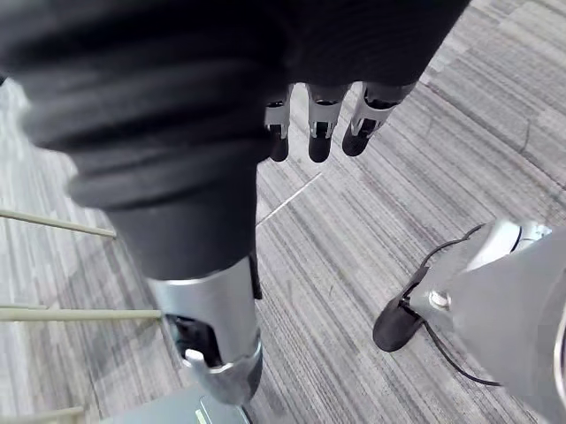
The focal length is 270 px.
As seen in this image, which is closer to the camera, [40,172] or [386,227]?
[386,227]

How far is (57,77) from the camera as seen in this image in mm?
41

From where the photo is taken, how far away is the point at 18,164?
1.315 m

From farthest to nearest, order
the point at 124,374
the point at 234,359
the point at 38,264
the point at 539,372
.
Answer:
1. the point at 38,264
2. the point at 124,374
3. the point at 539,372
4. the point at 234,359

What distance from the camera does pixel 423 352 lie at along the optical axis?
1.667 feet

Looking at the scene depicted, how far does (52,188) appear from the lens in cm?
114.7

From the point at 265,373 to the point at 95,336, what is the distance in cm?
59.7

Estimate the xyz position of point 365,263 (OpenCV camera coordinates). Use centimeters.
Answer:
(19.9, 9.2, 58.8)

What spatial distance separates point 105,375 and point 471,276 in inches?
38.27

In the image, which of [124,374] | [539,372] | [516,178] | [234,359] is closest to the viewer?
[234,359]

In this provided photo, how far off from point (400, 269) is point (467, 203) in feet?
0.624

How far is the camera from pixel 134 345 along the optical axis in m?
0.778

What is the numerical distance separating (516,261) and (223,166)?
7.18 inches

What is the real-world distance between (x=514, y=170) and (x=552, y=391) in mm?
581

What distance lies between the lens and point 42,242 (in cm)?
108.0

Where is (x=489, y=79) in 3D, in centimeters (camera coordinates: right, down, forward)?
(47.7, -31.6, 59.0)

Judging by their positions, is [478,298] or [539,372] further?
[478,298]

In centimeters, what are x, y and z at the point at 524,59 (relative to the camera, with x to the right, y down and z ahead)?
(54.8, -35.6, 57.2)

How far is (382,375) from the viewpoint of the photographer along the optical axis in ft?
1.716

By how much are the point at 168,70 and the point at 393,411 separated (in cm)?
64.3

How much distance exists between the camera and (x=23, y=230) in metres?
1.153

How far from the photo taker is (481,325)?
0.558 feet
